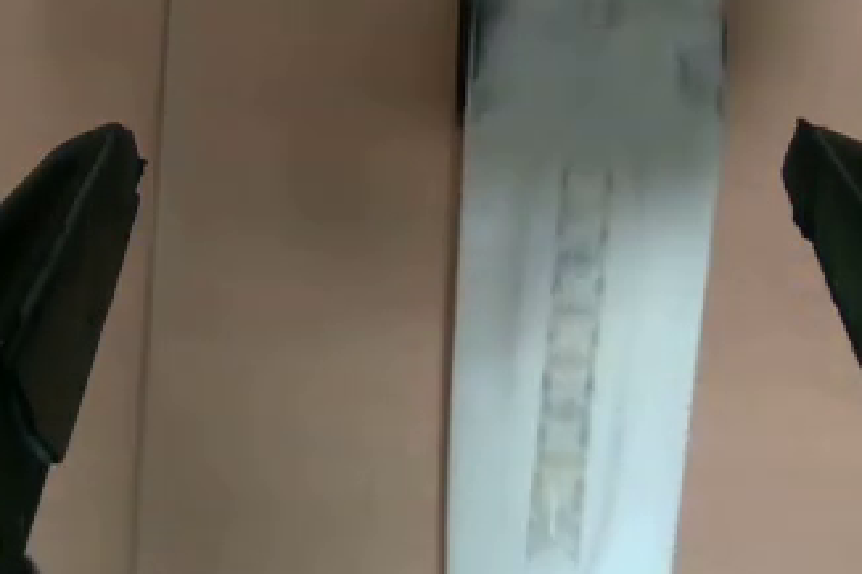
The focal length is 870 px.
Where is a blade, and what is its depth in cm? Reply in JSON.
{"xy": [593, 91], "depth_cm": 15.2}
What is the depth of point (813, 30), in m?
0.162
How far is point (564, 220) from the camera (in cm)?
15.2
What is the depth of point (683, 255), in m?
0.156
